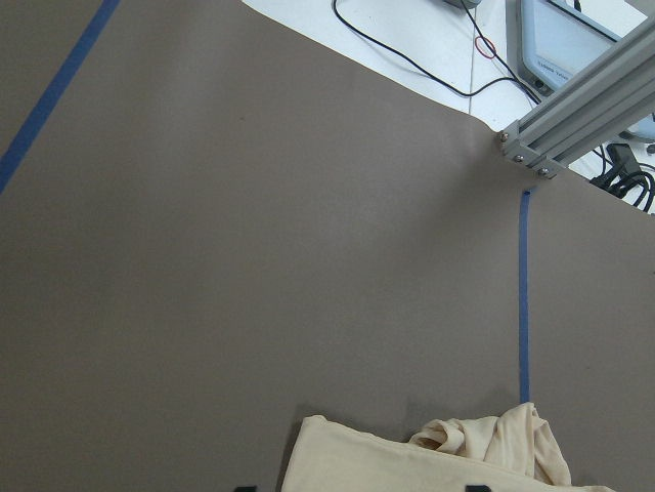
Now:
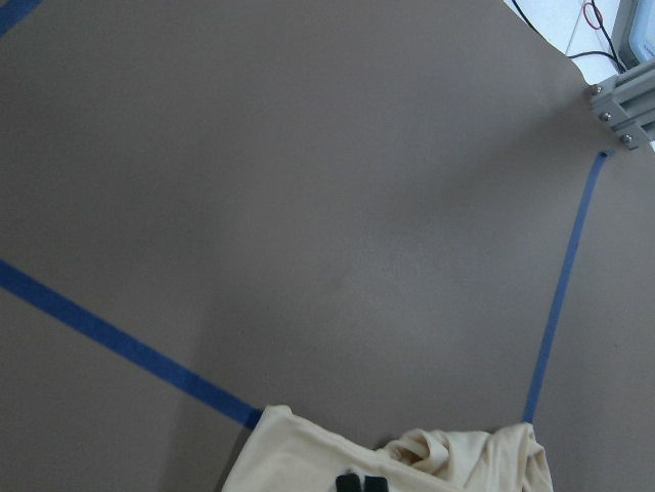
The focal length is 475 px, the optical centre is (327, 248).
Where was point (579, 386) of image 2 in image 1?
[566, 423]
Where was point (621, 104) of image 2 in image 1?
[529, 145]
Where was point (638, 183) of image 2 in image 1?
[565, 207]
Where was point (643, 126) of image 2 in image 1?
[554, 158]
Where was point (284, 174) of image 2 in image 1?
[239, 323]
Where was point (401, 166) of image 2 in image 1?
[346, 273]
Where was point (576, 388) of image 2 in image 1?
[564, 426]
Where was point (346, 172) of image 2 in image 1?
[296, 298]
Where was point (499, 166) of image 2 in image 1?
[436, 239]
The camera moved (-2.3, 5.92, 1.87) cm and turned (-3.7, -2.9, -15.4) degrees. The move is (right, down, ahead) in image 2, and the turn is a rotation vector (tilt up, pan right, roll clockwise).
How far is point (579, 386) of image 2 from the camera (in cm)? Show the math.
In image 1: (566, 423)
Lens distortion: small
With the camera's turn undone = (566, 423) rotated by (3.7, 2.9, 15.4) degrees = (538, 453)
Disparity in y = 453 − 386 = 67 px
Pixels from centre = 453 − 248 = 205 px
Depth = (focal length × move down − pixels from centre × move ahead) / disparity = (475 × 5.92 − 205 × 1.87) / 67 = (2812 − 383.35) / 67 = 2428.65 / 67 = 36.2 cm
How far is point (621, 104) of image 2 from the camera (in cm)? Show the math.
In image 1: (529, 145)
Lens distortion: small
With the camera's turn undone = (529, 145) rotated by (3.7, 2.9, 15.4) degrees = (586, 173)
Disparity in y = 173 − 104 = 69 px
Pixels from centre = 173 − 248 = -75 px
Depth = (focal length × move down − pixels from centre × move ahead) / disparity = (475 × 5.92 − (-75) × 1.87) / 69 = (2812 − (-140.25)) / 69 = 2952.25 / 69 = 42.8 cm
